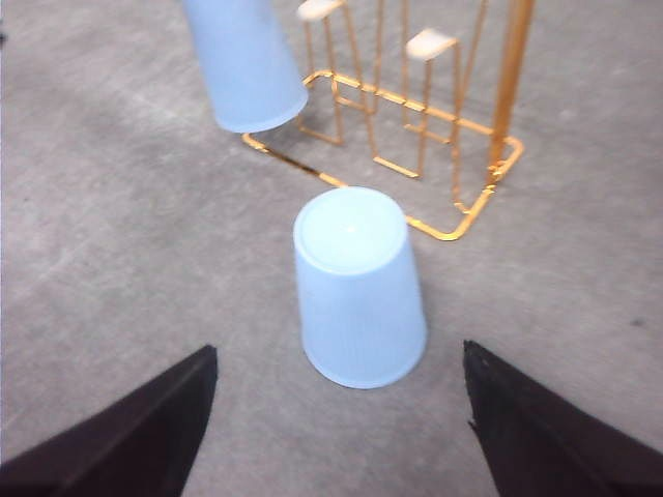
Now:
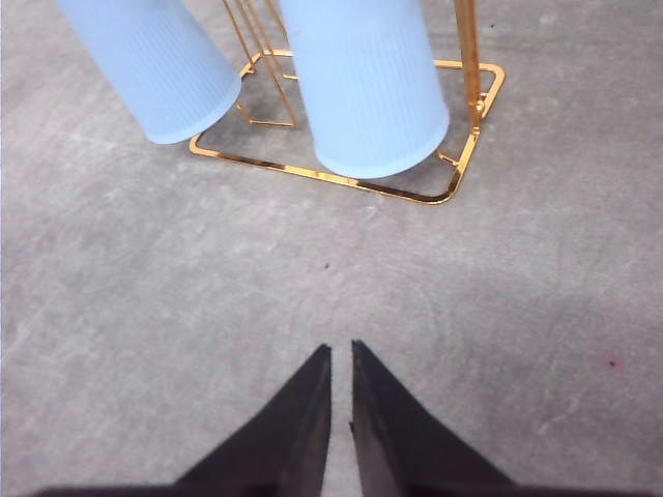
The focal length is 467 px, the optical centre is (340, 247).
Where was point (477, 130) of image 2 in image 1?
[489, 190]
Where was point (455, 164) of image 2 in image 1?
[466, 212]
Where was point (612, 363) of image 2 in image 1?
hidden
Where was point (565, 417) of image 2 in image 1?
hidden
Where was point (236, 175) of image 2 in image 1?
[280, 171]
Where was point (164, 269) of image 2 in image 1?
[204, 235]
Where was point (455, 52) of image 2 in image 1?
[486, 119]
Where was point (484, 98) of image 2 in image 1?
[501, 165]
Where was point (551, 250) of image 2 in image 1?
[528, 299]
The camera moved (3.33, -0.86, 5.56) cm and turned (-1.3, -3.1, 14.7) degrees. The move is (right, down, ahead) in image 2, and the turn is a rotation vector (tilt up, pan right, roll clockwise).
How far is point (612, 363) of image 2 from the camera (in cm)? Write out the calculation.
Match in image 1: hidden, so can't triangulate
Depth by eye ≈ 21.5 cm
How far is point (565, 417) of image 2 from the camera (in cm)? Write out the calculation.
Match in image 1: hidden, so can't triangulate
Depth by eye ≈ 20.9 cm
